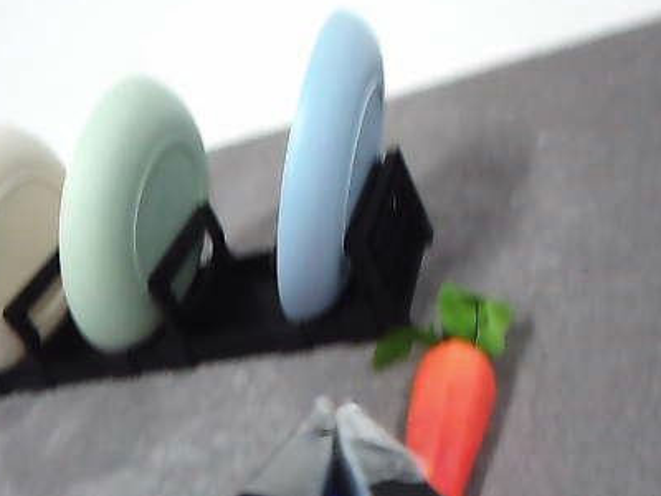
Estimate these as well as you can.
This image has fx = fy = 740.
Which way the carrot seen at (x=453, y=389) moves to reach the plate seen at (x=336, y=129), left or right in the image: left.
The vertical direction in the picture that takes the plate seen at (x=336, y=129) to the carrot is down.
